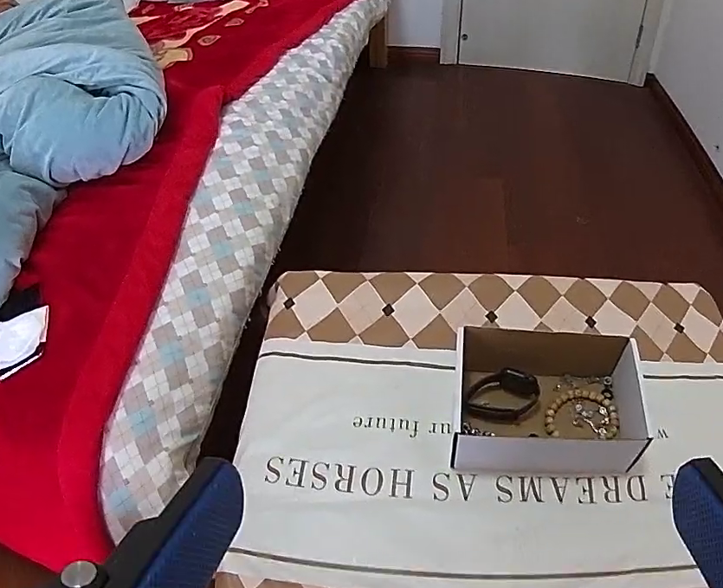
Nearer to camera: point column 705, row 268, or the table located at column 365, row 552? table located at column 365, row 552
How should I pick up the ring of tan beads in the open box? Lift it gently by the beads without pulling hard, so the string doesn't break and nearby pieces don't snag.
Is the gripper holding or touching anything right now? No, nothing
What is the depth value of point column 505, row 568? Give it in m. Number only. 0.40
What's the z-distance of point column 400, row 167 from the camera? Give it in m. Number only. 1.61
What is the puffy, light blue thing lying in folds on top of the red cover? It looks like a bunched-up quilt or blanket.
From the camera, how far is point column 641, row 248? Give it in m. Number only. 1.31
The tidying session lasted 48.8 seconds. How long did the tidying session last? 48.8 seconds
